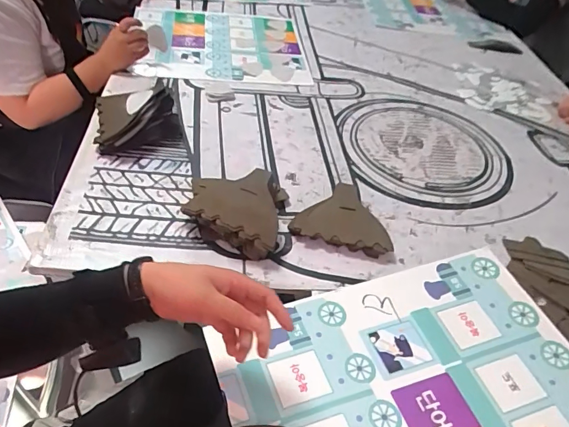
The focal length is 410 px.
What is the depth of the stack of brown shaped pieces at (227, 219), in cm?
69.1
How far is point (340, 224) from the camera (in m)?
0.701
